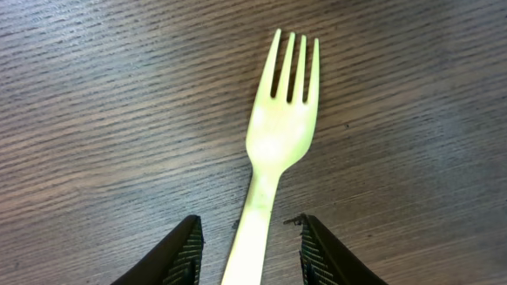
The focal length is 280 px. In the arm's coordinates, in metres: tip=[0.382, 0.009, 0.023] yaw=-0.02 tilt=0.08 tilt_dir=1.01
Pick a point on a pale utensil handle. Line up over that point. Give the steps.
Pale utensil handle: at (245, 266)
Where the gripper would land: (249, 176)
Offset right in the image ≈ -0.002 m
Offset up in the image ≈ -0.050 m
Image right, in the arm's axes = (cos(yaw), sin(yaw)) = (cos(-0.02), sin(-0.02)) = (1.000, -0.020)
Image up, in the arm's axes = (-sin(yaw), cos(yaw)) = (0.020, 1.000)
Move = offset right · image right + offset up · image up = -0.002 · (1.000, -0.020) + (-0.050) · (0.020, 1.000) = (-0.003, -0.050) m
Target = tip + move = (0.382, 0.009) + (-0.003, -0.050) = (0.379, -0.041) m
Length of the move = √((-0.003)² + (-0.050)²) = 0.050 m
Lined up before the move (within 0.02 m)? 0.050 ≥ 0.02, so no
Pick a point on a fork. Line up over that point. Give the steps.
Fork: at (280, 136)
Where the gripper would land: (249, 176)
Offset right in the image ≈ 0.013 m
Offset up in the image ≈ 0.021 m
Image right, in the arm's axes = (cos(yaw), sin(yaw)) = (cos(-0.02), sin(-0.02)) = (1.000, -0.020)
Image up, in the arm's axes = (-sin(yaw), cos(yaw)) = (0.020, 1.000)
Move = offset right · image right + offset up · image up = 0.013 · (1.000, -0.020) + 0.021 · (0.020, 1.000) = (0.013, 0.021) m
Target = tip + move = (0.382, 0.009) + (0.013, 0.021) = (0.395, 0.030) m
Length of the move = √(0.013² + 0.021²) = 0.025 m
Lined up before the move (within 0.02 m)? 0.025 ≥ 0.02, so no
